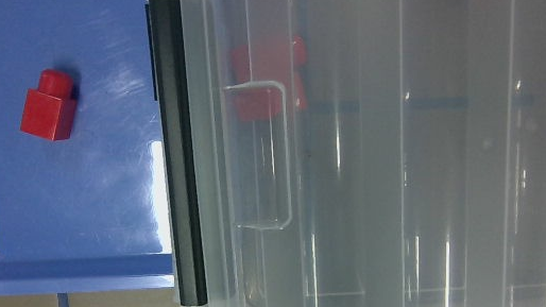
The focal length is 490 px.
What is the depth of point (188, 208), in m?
0.275
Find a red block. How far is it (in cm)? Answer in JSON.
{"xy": [49, 105], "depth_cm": 40.4}
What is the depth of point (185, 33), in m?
0.259
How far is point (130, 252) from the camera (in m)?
0.459
